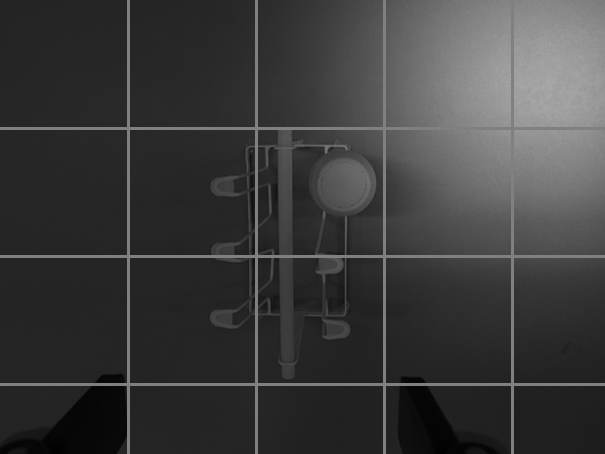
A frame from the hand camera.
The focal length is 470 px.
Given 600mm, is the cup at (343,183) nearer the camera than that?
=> yes
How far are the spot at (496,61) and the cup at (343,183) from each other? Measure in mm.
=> I get 288mm.
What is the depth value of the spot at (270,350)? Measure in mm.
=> Somewhere near 660mm.
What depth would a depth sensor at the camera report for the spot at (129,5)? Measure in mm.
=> Maybe 595mm.
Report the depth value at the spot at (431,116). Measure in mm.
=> Close to 594mm.
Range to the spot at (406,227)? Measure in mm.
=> The camera is 618mm from the spot at (406,227).
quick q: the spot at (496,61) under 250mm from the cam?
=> no
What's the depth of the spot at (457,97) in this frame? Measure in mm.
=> Its depth is about 588mm.
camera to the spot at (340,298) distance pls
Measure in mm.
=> Depth: 638mm.
